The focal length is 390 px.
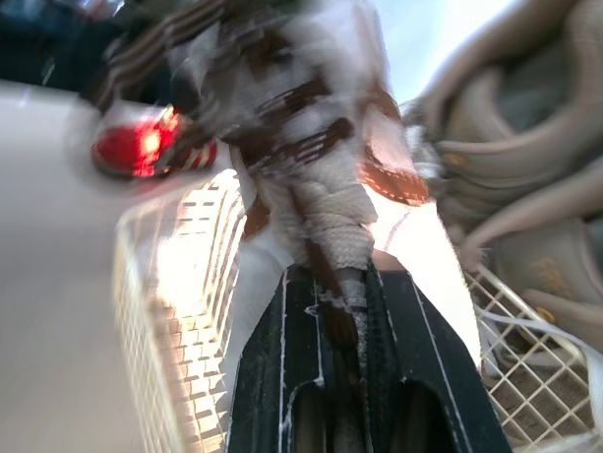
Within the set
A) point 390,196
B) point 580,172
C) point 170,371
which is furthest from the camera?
point 170,371

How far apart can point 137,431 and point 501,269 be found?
0.22 m

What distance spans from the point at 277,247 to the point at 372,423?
41 millimetres

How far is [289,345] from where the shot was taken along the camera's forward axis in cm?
6.3

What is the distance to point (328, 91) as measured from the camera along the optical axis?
0.288 ft

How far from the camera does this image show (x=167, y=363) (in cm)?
26.9

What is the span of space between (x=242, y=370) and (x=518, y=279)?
0.15 meters

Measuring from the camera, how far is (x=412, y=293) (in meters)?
0.07

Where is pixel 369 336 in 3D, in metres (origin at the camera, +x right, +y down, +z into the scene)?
(0.012, 0.020, 0.071)

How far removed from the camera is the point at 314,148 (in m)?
0.09

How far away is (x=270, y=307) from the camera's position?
0.232 feet

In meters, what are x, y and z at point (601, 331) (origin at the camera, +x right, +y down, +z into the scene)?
(0.117, 0.041, 0.147)

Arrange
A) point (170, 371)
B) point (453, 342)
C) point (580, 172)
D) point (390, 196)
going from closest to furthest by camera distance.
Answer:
point (453, 342) → point (390, 196) → point (580, 172) → point (170, 371)

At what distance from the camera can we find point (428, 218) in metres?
0.10

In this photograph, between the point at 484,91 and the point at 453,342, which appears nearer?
the point at 453,342

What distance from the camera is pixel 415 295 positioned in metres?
0.07

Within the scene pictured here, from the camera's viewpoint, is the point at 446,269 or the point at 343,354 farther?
the point at 446,269

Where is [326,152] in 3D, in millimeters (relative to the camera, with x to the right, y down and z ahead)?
(5, -16, 85)

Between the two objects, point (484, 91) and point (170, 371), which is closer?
point (484, 91)

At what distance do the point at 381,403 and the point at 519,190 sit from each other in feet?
0.48

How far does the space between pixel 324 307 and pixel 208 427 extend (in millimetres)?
211

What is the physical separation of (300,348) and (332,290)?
1.5cm

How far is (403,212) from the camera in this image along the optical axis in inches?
3.73
